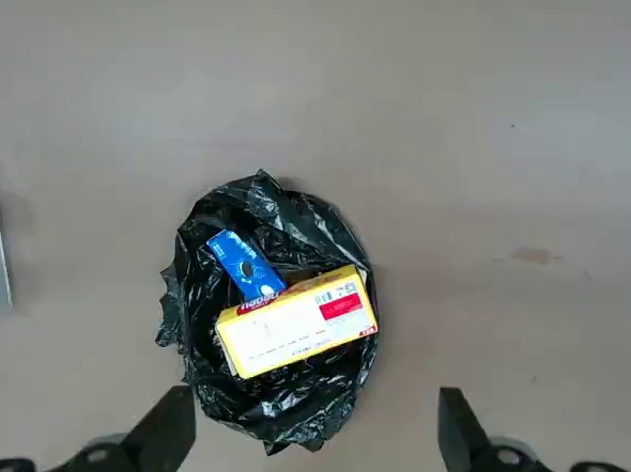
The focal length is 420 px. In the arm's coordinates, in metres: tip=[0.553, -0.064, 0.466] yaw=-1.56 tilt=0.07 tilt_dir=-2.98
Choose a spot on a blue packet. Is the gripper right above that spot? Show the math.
Blue packet: at (245, 263)
Where the gripper would land: (336, 234)
Gap right in the picture ≈ -0.123 m
Gap up in the picture ≈ -0.035 m
Picture right, in the arm's axes = (cos(yaw), sin(yaw)) = (cos(-1.56), sin(-1.56)) = (0.011, -1.000)
Picture up, in the arm's axes = (-sin(yaw), cos(yaw)) = (1.000, 0.011)
Move = gap right × picture right + gap up × picture up = -0.123 × (0.011, -1.000) + (-0.035) × (1.000, 0.011) = (-0.036, 0.123) m
Target = tip + move = (0.553, -0.064) + (-0.036, 0.123) = (0.517, 0.059) m
Length of the move = √((-0.036)² + 0.123²) = 0.128 m
Lined up (within 0.02 m)? 0.128 ≥ 0.02, so no
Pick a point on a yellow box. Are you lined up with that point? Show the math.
Yellow box: at (299, 321)
Where the gripper would land: (336, 234)
Gap right in the picture ≈ -0.049 m
Gap up in the picture ≈ -0.109 m
Picture right, in the arm's axes = (cos(yaw), sin(yaw)) = (cos(-1.56), sin(-1.56)) = (0.011, -1.000)
Picture up, in the arm's axes = (-sin(yaw), cos(yaw)) = (1.000, 0.011)
Move = gap right × picture right + gap up × picture up = -0.049 × (0.011, -1.000) + (-0.109) × (1.000, 0.011) = (-0.110, 0.048) m
Target = tip + move = (0.553, -0.064) + (-0.110, 0.048) = (0.443, -0.016) m
Length of the move = √((-0.110)² + 0.048²) = 0.120 m
Lined up (within 0.02 m)? 0.120 ≥ 0.02, so no
